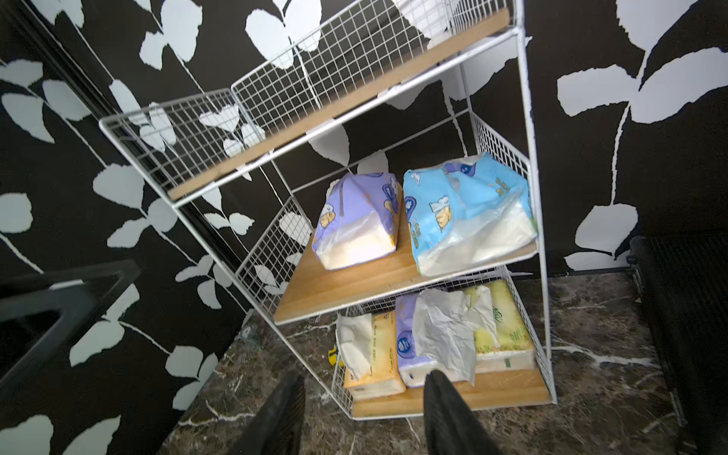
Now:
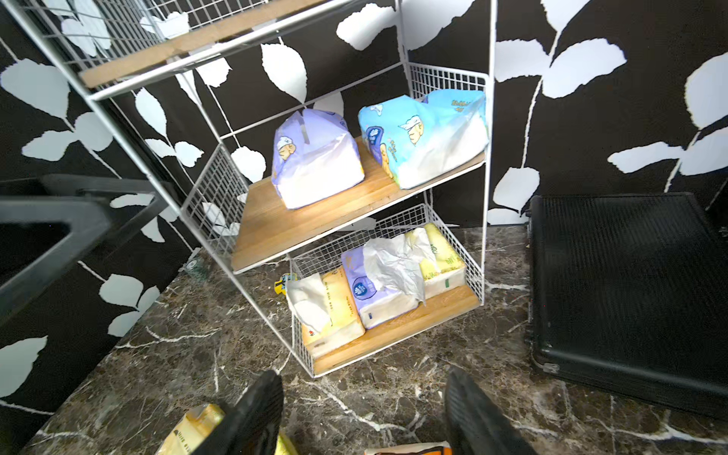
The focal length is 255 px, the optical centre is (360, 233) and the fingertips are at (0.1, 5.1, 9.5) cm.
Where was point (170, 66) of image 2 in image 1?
[238, 172]
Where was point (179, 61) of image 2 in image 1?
[246, 168]
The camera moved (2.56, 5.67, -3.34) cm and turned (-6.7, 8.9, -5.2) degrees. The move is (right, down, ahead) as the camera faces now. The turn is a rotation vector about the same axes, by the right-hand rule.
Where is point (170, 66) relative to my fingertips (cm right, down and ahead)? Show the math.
Match in image 1: (238, 172)
Lens distortion: small, but non-square pixels can throw off triangulation
Depth by eye: about 19.0 cm
Right of the camera: about -14.2 cm
Down from the camera: about -11.7 cm
Offset = (right, down, depth) - fingertips = (-14.2, -11.7, 19.0) - (0.1, 5.1, 9.5) = (-14.3, -16.8, 9.5) cm
If I closed now, would that point be between the fingertips? no
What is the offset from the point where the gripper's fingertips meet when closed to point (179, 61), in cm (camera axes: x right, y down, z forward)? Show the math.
Match in image 1: (246, 168)
Lens distortion: small, but non-square pixels can throw off triangulation
Depth by eye: about 19.0 cm
Right of the camera: about -13.5 cm
Down from the camera: about -12.0 cm
Offset = (right, down, depth) - fingertips = (-13.5, -12.0, 19.0) - (0.1, 5.1, 9.5) = (-13.6, -17.1, 9.5) cm
If I closed now, would that point be between the fingertips? no
